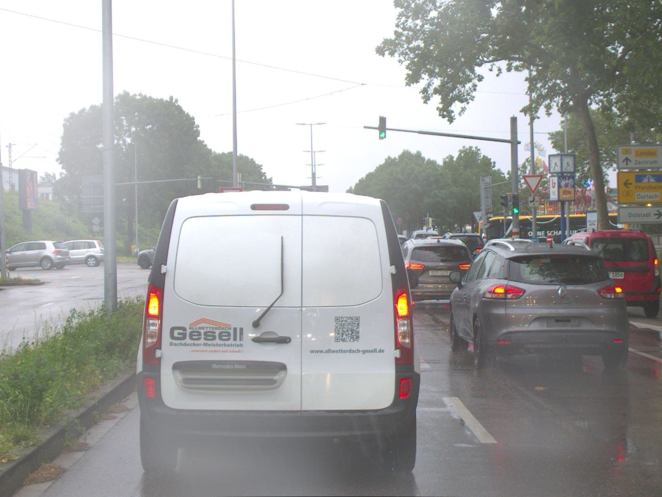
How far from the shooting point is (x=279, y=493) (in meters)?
8.25

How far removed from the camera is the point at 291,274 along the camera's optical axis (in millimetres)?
8313

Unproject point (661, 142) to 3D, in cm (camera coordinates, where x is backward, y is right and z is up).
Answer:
(-4084, 953, 303)

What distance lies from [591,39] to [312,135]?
24732 millimetres

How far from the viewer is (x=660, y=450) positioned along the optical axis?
1603 inches

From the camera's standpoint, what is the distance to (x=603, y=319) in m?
15.2

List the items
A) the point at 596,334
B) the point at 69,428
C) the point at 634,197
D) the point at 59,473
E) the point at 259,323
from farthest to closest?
the point at 634,197 > the point at 596,334 > the point at 69,428 > the point at 59,473 > the point at 259,323

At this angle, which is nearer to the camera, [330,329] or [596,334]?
[330,329]

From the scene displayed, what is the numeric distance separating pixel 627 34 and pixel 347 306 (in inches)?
1015

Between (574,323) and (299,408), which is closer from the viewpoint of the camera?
(299,408)

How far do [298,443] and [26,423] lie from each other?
2.42m

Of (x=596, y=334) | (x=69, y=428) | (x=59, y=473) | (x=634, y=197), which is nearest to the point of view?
(x=59, y=473)

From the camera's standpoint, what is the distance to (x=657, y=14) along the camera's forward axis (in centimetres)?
3029

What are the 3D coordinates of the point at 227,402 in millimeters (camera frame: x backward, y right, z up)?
(-8293, -607, -892)

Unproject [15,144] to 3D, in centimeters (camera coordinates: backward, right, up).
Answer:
(-5213, -1162, 379)

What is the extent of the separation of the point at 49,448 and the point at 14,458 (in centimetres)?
48

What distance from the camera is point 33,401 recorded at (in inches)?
385

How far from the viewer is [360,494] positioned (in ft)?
27.3

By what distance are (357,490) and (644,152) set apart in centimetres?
3388

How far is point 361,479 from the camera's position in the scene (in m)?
8.32

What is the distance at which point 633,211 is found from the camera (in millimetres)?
40850

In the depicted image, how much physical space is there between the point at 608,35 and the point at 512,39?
9.95 metres

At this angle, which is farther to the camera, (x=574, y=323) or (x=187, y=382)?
(x=574, y=323)
